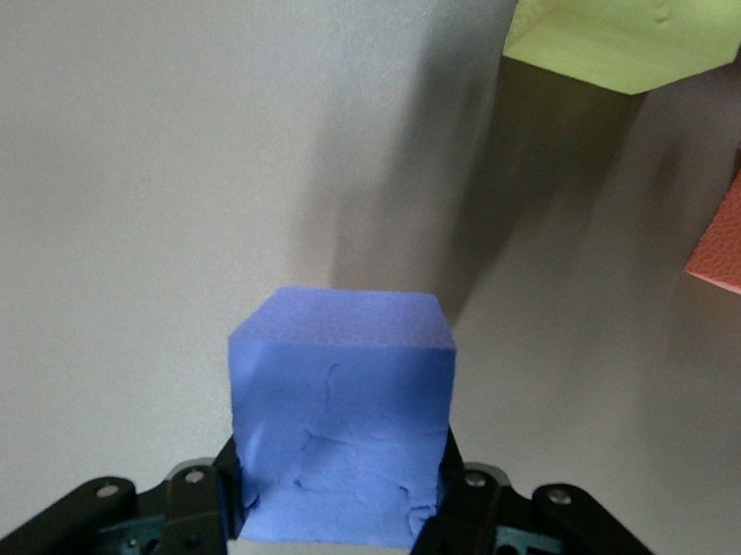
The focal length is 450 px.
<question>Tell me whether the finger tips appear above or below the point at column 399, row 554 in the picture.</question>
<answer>The finger tips appear above the point at column 399, row 554 in the picture.</answer>
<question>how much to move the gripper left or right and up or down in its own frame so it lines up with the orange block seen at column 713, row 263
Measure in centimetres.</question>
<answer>Shift 16.6 centimetres right and 6.7 centimetres up.</answer>
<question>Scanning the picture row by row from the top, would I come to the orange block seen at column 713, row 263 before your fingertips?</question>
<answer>Yes.</answer>
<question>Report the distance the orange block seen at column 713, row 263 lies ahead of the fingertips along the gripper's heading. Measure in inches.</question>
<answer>That'd be 1.8 inches.</answer>
